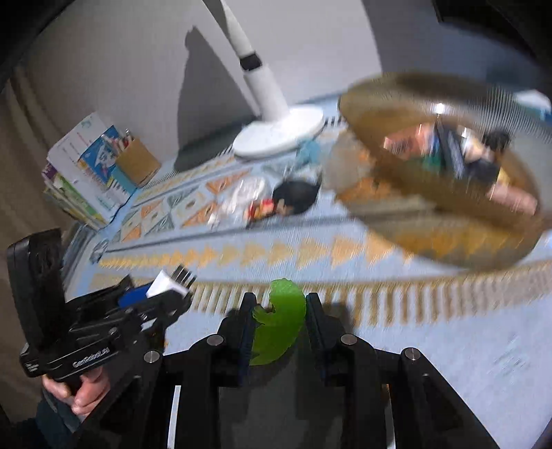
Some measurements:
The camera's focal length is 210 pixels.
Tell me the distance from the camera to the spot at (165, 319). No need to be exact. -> I'd estimate 7 in.
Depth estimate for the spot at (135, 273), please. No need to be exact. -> Its depth is about 10 in.
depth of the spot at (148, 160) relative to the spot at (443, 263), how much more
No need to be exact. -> Roughly 14 in.
